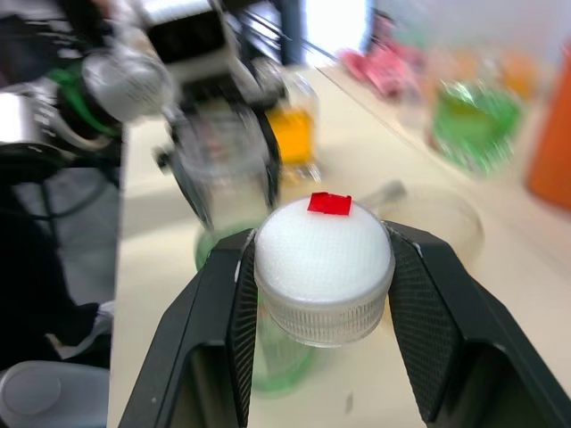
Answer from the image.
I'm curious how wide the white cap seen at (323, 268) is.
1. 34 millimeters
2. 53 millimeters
1. 34 millimeters
